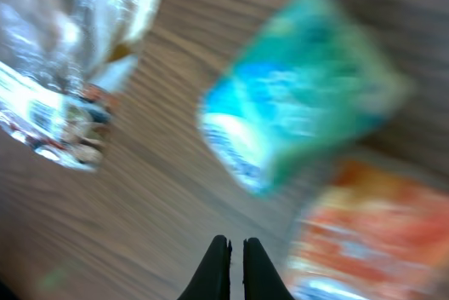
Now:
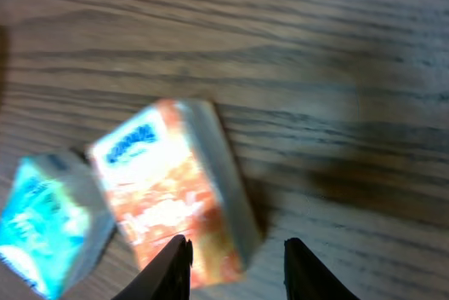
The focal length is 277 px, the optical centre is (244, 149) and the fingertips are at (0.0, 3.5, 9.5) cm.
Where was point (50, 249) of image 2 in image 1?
[313, 129]
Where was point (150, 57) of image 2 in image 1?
out of view
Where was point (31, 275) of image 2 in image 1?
[253, 161]
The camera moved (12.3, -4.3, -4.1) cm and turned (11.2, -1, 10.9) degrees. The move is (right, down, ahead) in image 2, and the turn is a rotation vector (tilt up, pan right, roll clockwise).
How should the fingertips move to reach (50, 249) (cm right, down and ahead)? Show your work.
Same point in image 1: (313, 129)
Lens distortion: small
With the camera's turn undone = (313, 129) rotated by (-11.2, 1, -10.9) degrees = (318, 170)
Shift in x = 318 - 50 = 268 px
Pixels from centre = 318 - 244 = 74 px
Depth = (focal length * move right - pixels from centre * move ahead) / shift = (277 * 12.3 - 74 * (-4.1)) / 268 = (3407.1 - (-303.4)) / 268 = 3710.5 / 268 = 13.8 cm
Right of the camera = (x - centre x) * depth / focal length = (50 - 244) * 13.8 / 277 = -9.7 cm
Down from the camera = (y - centre y) * depth / focal length = (249 - 149) * 13.8 / 277 = 5.0 cm
Offset = (right, down, depth) - fingertips = (-9.7, 5.0, 13.8) - (0.0, 3.5, 9.5) = (-9.7, 1.5, 4.3) cm
Would the fingertips close on that exact spot? no
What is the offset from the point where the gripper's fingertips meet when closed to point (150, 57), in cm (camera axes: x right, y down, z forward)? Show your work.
Same point in image 1: out of view, so can't triangulate
Depth ~ 13.2 cm
Right of the camera = (x - centre x) * depth / focal length = (150 - 244) * 13.2 / 277 = -4.5 cm
Down from the camera = (y - centre y) * depth / focal length = (57 - 149) * 13.2 / 277 = -4.4 cm
Offset = (right, down, depth) - fingertips = (-4.5, -4.4, 13.2) - (0.0, 3.5, 9.5) = (-4.5, -7.9, 3.7) cm
Would the fingertips close on that exact spot? no
